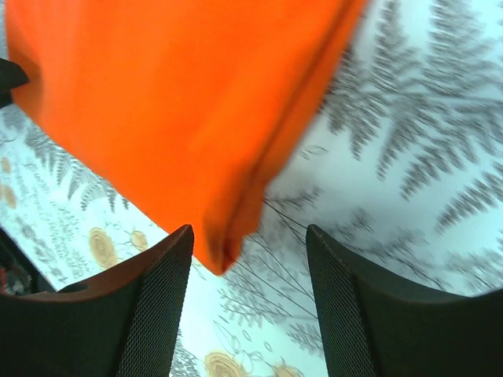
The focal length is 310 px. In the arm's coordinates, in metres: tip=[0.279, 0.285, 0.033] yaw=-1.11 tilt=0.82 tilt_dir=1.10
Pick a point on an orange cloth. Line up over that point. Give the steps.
Orange cloth: at (185, 100)
Going straight down, the gripper lands at: (268, 220)
Offset right in the image ≈ -0.039 m
Offset up in the image ≈ 0.063 m
Image right, in the arm's axes = (cos(yaw), sin(yaw)) = (cos(-1.11), sin(-1.11)) = (0.445, -0.896)
Image up, in the arm's axes = (-sin(yaw), cos(yaw)) = (0.896, 0.445)
Move = offset right × image right + offset up × image up = -0.039 × (0.445, -0.896) + 0.063 × (0.896, 0.445) = (0.039, 0.063) m
New position = tip + move = (0.279, 0.285) + (0.039, 0.063) = (0.318, 0.348) m
Distance to move = √(0.039² + 0.063²) = 0.074 m
Lined up before the move (within 0.02 m)? 0.074 ≥ 0.02, so no
